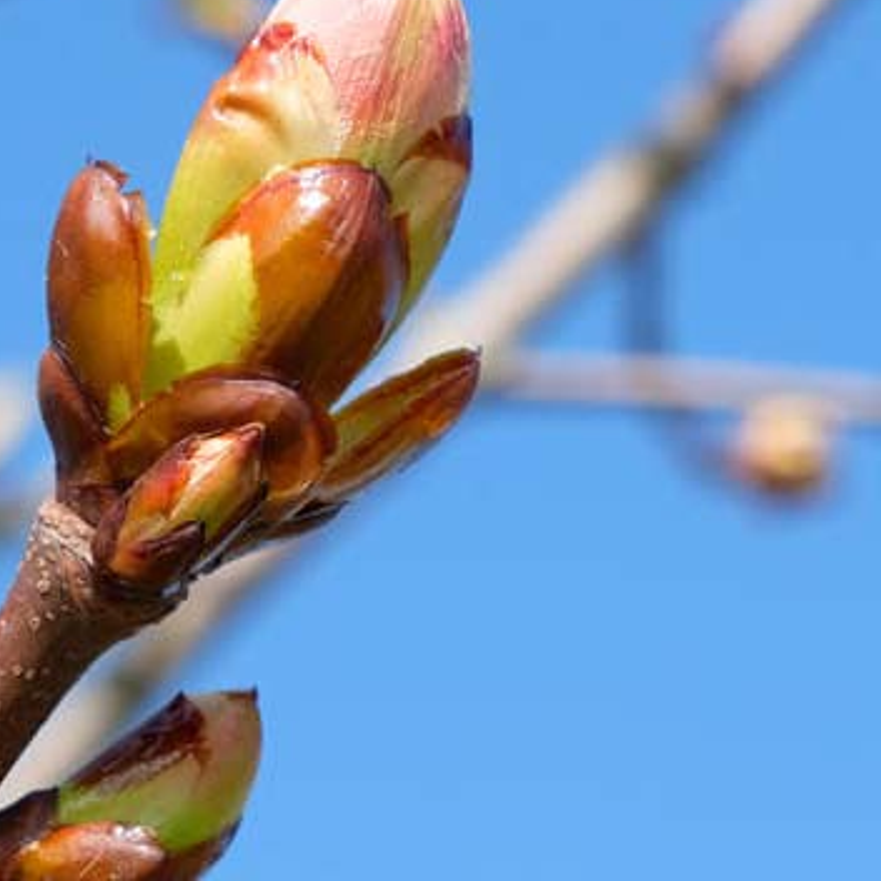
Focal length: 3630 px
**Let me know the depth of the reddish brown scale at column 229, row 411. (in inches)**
About 7.3 inches from the camera.

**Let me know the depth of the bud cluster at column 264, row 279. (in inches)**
About 7.3 inches from the camera.

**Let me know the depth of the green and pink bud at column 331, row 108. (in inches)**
About 7.3 inches from the camera.

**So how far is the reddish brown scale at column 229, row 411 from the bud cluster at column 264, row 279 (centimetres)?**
Estimated: 0.7 centimetres.

